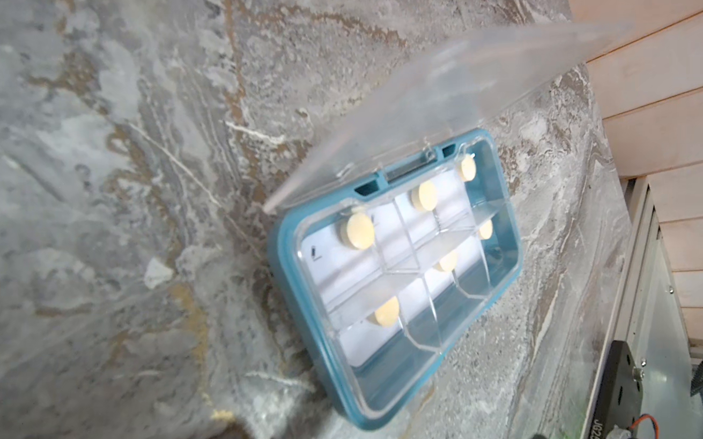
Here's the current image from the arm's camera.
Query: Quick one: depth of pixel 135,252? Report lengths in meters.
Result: approximately 0.091 m
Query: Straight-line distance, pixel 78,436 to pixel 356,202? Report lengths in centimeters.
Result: approximately 8.1 cm
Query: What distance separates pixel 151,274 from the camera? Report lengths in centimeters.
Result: approximately 9.2 cm
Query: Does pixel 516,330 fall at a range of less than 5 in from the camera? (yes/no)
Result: no
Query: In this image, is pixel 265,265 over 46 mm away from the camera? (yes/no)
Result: yes
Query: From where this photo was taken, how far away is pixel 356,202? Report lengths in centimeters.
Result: approximately 11.2 cm
